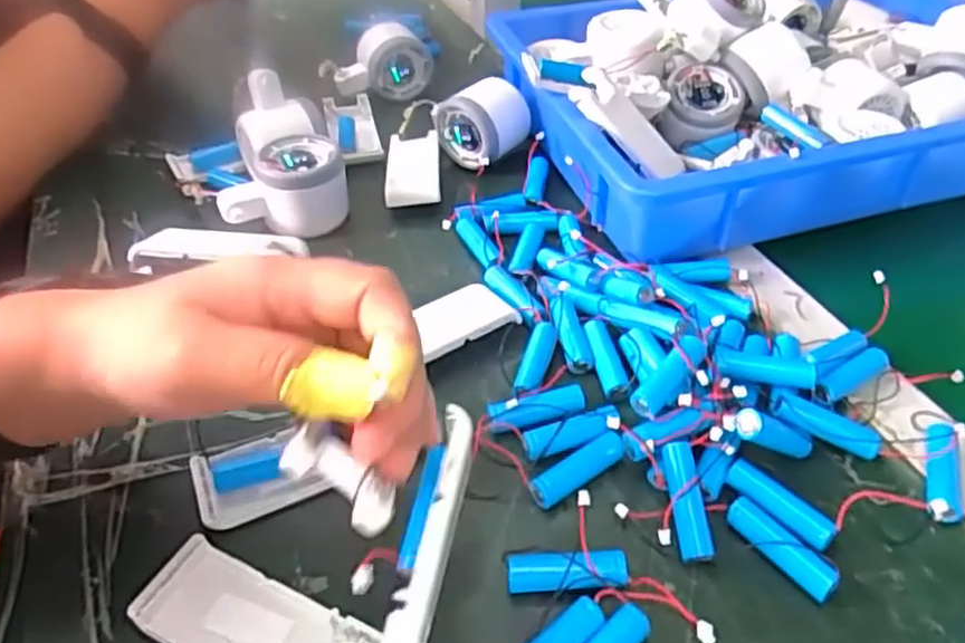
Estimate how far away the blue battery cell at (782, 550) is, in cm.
33.2
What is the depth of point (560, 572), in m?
0.319
